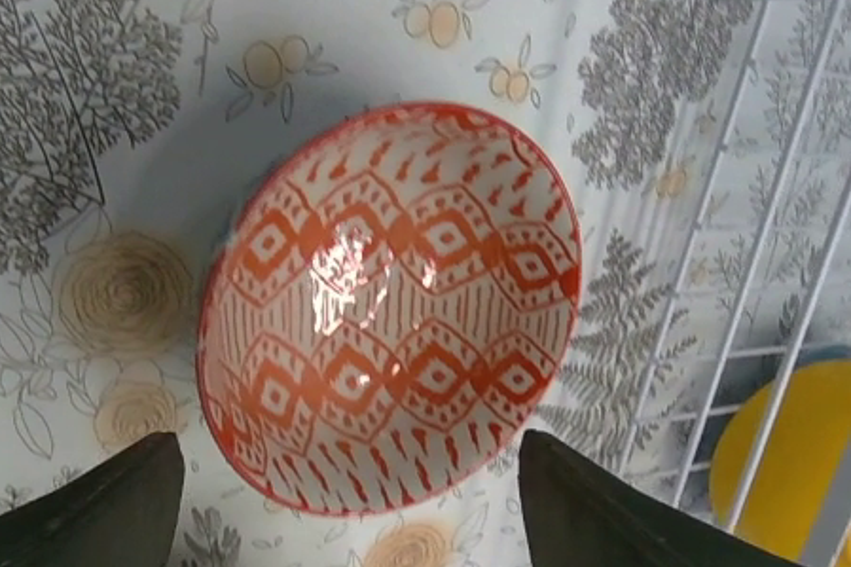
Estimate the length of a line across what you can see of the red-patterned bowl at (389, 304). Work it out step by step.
Real span ≈ 11.6 cm
Opposite edges: (280, 501), (498, 119)
Apparent span = √((498 − 280)² + (501 − 119)²) = 440 px
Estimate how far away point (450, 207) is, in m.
0.234
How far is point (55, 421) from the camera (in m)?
0.225
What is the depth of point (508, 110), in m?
0.255
